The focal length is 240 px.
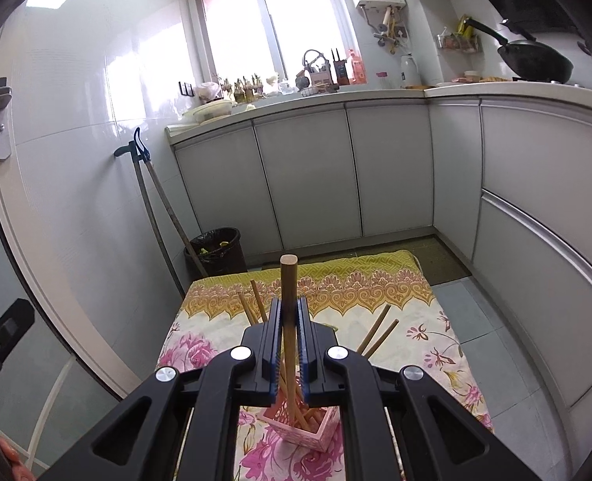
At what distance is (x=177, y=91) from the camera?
1.05 m

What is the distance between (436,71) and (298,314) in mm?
1578

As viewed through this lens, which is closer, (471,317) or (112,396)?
(112,396)

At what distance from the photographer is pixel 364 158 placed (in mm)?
1002

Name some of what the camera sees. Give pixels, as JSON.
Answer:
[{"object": "basket", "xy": [313, 426]}]

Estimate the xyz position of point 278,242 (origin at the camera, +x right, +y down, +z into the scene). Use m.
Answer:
(-0.088, 0.010, 1.202)

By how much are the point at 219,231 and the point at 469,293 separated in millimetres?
1136

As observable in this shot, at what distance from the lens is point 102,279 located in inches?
19.78

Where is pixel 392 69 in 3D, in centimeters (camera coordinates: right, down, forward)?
(62.6, -110.1, 118.2)

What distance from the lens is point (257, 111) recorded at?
90.7 centimetres

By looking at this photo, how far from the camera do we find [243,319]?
497mm

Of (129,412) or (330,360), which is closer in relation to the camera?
(129,412)

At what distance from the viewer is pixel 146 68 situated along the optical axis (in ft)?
2.44

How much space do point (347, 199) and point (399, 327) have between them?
2.547ft

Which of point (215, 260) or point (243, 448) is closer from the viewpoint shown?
point (243, 448)

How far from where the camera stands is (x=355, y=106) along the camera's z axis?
89.7 cm

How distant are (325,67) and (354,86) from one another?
22.3 cm

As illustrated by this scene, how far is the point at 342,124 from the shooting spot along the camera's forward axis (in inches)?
36.93
